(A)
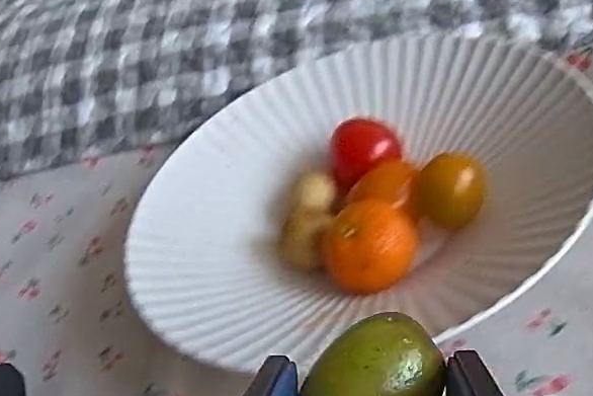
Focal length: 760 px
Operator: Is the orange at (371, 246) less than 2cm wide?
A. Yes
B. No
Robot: B
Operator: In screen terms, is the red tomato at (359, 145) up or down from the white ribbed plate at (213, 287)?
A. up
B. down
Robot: A
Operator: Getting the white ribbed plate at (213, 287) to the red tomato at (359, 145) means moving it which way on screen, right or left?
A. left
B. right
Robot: B
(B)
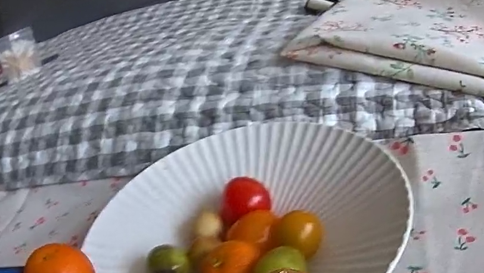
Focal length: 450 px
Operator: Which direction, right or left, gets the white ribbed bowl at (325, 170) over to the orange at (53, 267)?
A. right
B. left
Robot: B
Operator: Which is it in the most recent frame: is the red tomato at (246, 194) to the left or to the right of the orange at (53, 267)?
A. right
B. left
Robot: A
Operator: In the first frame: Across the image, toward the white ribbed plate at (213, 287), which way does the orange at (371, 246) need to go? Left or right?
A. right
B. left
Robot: B
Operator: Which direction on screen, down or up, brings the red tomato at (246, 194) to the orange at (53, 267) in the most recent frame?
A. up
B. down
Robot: B
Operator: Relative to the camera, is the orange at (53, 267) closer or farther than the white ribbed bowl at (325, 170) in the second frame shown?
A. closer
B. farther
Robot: A
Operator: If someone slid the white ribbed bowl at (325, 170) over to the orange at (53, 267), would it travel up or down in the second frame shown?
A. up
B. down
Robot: B
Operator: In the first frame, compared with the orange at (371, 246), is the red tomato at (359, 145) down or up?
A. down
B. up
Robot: B
